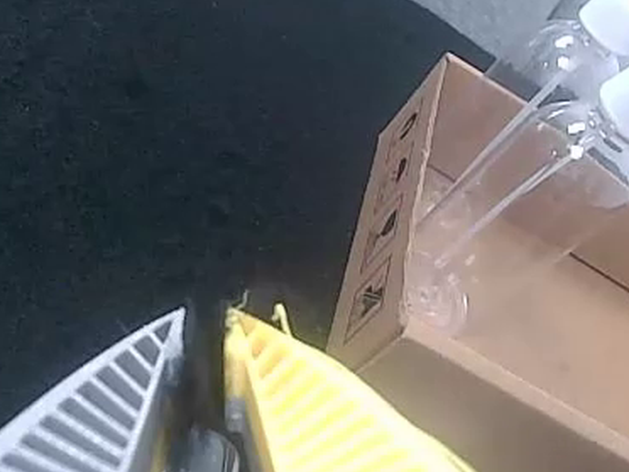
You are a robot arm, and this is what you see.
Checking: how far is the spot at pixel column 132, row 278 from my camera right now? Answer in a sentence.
Measured from the camera, the spot at pixel column 132, row 278 is 25 cm away.
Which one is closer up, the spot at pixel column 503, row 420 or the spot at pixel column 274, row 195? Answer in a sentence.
Out of the spot at pixel column 503, row 420 and the spot at pixel column 274, row 195, closest to the camera is the spot at pixel column 503, row 420.
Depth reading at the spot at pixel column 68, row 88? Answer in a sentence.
From where the picture was taken, the spot at pixel column 68, row 88 is about 28 cm away.
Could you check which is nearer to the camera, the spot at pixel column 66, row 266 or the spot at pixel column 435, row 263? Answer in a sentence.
Of the spot at pixel column 66, row 266 and the spot at pixel column 435, row 263, the shallower in depth is the spot at pixel column 66, row 266.
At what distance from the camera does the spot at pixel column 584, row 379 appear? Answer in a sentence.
The spot at pixel column 584, row 379 appears at a camera distance of 33 cm.
